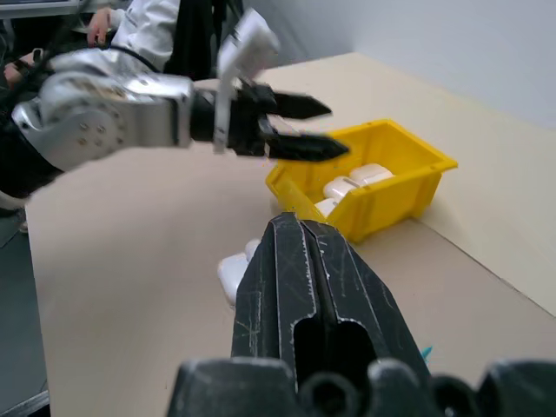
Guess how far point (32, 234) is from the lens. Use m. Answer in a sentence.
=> The camera is separated from point (32, 234) by 0.38 m.
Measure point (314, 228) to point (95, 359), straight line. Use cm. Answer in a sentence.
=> Measured in 3D, the distance from point (314, 228) to point (95, 359) is 27 cm.
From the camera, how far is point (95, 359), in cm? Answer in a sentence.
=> The camera is separated from point (95, 359) by 27 cm.
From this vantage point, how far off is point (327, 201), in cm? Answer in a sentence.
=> Relative to the camera, point (327, 201) sits at a depth of 38 cm.
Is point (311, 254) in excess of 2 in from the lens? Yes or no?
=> Yes.
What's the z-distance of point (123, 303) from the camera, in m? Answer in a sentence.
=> The camera sees point (123, 303) at a depth of 0.31 m.
